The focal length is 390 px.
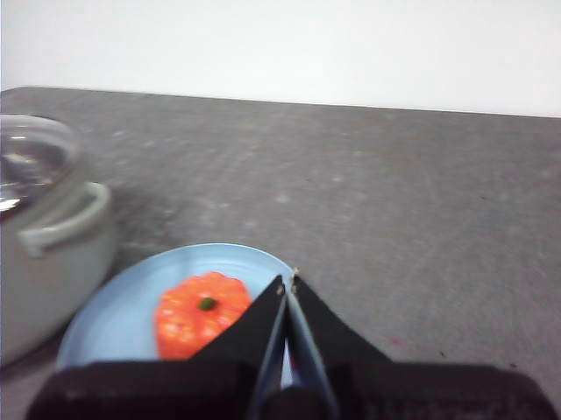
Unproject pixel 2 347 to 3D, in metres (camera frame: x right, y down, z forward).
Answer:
(-0.211, 0.103, 0.292)

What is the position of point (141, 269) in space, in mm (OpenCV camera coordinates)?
(-141, 59, 382)

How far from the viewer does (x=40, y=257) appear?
290mm

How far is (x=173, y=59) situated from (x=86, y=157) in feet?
1.74

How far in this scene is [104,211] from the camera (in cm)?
30.7

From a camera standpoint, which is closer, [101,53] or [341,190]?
[341,190]

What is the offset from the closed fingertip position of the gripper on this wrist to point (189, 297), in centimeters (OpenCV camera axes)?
(-7.5, 4.2, 16.8)

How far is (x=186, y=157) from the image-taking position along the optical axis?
61.5cm

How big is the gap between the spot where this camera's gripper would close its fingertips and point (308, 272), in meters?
0.27

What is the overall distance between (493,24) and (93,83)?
81.3 centimetres

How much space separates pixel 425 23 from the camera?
25.94 inches

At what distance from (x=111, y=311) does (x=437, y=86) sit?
2.088 feet

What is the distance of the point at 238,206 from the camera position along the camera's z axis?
19.69 inches

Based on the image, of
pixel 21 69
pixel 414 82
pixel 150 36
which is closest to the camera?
pixel 414 82

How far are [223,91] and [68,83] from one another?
38.3cm

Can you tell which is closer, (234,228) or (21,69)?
(234,228)

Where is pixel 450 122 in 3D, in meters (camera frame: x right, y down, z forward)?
(0.279, -0.148, 0.681)

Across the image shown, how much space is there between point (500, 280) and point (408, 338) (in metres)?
0.12

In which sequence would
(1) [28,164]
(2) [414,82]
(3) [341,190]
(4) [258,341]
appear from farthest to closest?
(2) [414,82], (3) [341,190], (1) [28,164], (4) [258,341]

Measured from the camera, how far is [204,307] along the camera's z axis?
29.2 centimetres

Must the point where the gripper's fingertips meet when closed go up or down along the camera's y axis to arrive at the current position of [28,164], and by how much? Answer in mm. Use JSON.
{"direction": "up", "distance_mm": 71}

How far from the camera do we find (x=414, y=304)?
0.36 m

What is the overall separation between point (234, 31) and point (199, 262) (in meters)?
0.53

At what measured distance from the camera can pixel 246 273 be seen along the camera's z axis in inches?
15.42

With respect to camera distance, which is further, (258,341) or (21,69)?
(21,69)

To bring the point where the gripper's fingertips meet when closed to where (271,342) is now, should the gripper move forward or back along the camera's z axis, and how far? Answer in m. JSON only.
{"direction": "back", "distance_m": 0.043}

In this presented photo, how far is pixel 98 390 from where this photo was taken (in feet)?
0.17
